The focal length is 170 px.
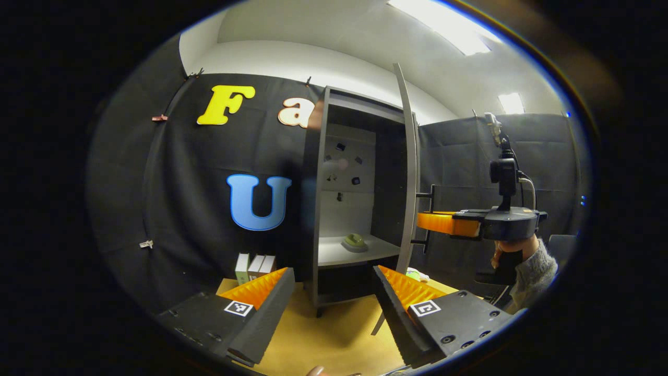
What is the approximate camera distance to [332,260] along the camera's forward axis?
48.7cm

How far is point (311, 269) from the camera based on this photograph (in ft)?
1.56

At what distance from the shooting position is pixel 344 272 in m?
0.69

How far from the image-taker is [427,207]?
4.086ft

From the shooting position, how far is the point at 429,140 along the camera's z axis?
133.2 cm

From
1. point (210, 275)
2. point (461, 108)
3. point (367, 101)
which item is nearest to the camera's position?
point (367, 101)

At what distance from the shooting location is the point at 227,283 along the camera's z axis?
22.41 inches

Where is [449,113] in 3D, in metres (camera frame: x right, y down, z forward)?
(1.914, -1.430, 1.963)

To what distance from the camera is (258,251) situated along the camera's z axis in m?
0.80

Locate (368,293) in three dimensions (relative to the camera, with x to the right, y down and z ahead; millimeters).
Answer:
(137, 449, 512)

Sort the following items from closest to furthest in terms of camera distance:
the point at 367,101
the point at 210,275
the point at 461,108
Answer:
the point at 367,101 < the point at 210,275 < the point at 461,108

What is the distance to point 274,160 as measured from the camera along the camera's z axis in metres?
0.86

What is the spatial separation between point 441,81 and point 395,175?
216.4cm

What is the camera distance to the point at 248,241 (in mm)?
777

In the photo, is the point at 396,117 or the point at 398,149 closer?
the point at 396,117

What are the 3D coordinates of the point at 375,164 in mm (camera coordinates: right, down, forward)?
(241, -162, 896)

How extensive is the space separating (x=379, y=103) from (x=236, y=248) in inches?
40.79

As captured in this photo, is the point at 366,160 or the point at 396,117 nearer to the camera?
the point at 396,117

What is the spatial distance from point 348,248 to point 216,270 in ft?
2.50

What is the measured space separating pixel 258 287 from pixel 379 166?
844 millimetres

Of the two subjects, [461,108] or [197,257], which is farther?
[461,108]

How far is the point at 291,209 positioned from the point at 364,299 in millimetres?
650

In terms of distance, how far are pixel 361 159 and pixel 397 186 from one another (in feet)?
0.92
